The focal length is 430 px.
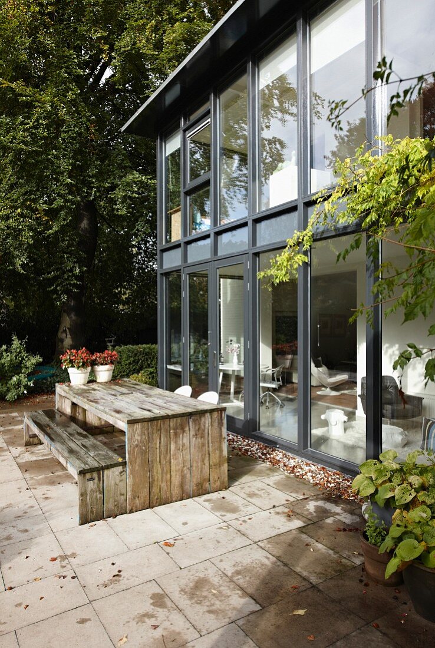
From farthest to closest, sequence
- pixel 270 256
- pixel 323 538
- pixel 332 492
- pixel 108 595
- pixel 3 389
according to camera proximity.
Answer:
pixel 3 389
pixel 270 256
pixel 332 492
pixel 323 538
pixel 108 595

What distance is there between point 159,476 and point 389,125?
11.2ft

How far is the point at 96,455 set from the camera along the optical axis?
3.38 meters

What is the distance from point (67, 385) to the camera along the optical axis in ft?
16.5

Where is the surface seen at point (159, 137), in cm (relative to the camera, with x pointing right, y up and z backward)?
(-102, 329, -762)

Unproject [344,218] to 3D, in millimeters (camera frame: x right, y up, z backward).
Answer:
(1086, 905, -3697)

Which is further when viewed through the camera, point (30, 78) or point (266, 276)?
point (30, 78)

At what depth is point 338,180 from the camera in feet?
12.7

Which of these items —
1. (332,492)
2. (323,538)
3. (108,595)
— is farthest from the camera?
(332,492)

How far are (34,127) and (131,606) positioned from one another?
29.8 feet

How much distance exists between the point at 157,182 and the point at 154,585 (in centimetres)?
655

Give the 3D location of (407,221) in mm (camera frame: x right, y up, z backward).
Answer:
(1487, 800, -3381)

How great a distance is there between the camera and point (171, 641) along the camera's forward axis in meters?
1.95

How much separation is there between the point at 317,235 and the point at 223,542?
289cm

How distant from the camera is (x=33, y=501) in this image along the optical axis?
3584 millimetres

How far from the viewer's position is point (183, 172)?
6781 millimetres

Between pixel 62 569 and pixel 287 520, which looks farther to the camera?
pixel 287 520

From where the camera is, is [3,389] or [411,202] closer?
[411,202]

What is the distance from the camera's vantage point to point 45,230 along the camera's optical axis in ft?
32.2

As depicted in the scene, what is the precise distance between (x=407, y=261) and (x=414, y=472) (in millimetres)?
1850

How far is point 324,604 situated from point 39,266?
9730mm

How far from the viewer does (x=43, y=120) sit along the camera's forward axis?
8.39 meters

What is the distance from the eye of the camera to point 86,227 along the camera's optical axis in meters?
10.4
